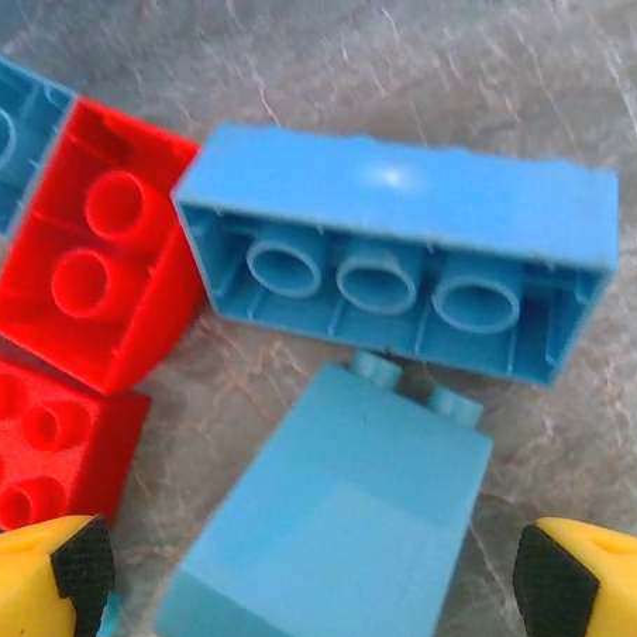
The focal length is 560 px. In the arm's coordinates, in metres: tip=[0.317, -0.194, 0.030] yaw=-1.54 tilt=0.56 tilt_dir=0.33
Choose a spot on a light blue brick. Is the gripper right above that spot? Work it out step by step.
Light blue brick: at (336, 544)
Going straight down, the gripper lands at: (314, 544)
Gap right in the image ≈ 0.007 m
Gap up in the image ≈ 0.006 m
Image right, in the arm's axes = (cos(yaw), sin(yaw)) = (cos(-1.54), sin(-1.54)) = (0.031, -1.000)
Image up, in the arm's axes = (-sin(yaw), cos(yaw)) = (1.000, 0.031)
Move = gap right · image right + gap up · image up = 0.007 · (0.031, -1.000) + 0.006 · (1.000, 0.031) = (0.006, -0.007) m
New position = tip + move = (0.317, -0.194) + (0.006, -0.007) = (0.323, -0.201) m
Distance to move = √(0.006² + (-0.007)²) = 0.009 m
Lined up (within 0.02 m)? 0.009 < 0.02, so yes
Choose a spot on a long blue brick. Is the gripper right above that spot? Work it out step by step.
Long blue brick: at (407, 255)
Going straight down, the gripper lands at: (314, 544)
Gap right in the image ≈ 0.017 m
Gap up in the image ≈ 0.046 m
Image right, in the arm's axes = (cos(yaw), sin(yaw)) = (cos(-1.54), sin(-1.54)) = (0.031, -1.000)
Image up, in the arm's axes = (-sin(yaw), cos(yaw)) = (1.000, 0.031)
Move = gap right · image right + gap up · image up = 0.017 · (0.031, -1.000) + 0.046 · (1.000, 0.031) = (0.047, -0.016) m
New position = tip + move = (0.317, -0.194) + (0.047, -0.016) = (0.364, -0.210) m
Distance to move = √(0.047² + (-0.016)²) = 0.050 m
Lined up (within 0.02 m)? 0.050 ≥ 0.02, so no
